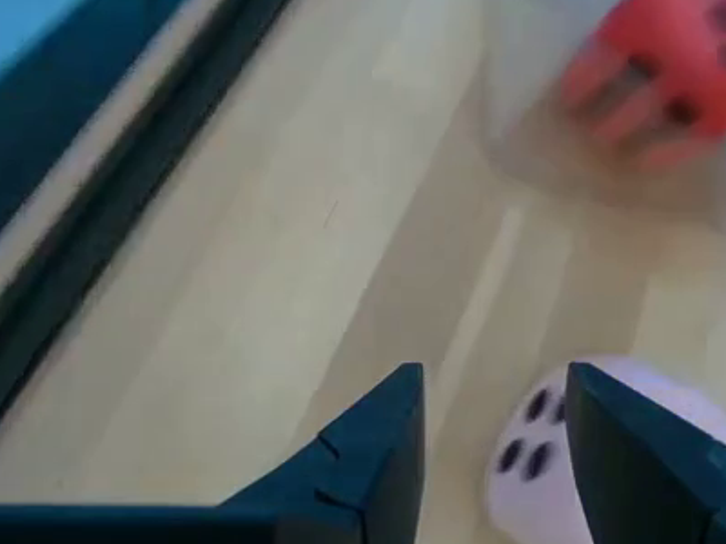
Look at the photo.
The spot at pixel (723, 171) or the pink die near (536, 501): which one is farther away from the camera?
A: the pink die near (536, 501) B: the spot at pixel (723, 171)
B
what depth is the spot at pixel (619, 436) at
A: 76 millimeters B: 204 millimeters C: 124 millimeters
A
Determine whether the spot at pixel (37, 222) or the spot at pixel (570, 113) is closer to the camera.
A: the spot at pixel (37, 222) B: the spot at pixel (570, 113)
A
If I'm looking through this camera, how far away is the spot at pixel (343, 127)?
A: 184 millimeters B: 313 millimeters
B
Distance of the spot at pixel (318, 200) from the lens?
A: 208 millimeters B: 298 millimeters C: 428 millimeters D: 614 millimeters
B
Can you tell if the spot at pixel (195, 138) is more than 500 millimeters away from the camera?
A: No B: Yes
A
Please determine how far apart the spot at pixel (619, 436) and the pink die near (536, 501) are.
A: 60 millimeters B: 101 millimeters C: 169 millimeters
C
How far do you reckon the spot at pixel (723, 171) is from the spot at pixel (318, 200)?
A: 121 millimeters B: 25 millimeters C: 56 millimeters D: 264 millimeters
D
